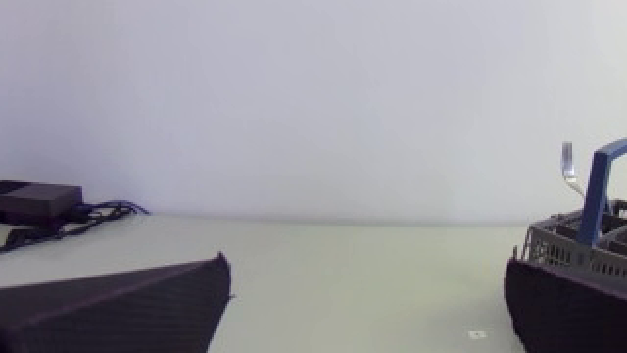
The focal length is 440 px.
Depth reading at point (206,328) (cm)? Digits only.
9
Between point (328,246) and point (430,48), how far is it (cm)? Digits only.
38
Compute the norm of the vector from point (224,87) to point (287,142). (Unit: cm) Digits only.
15
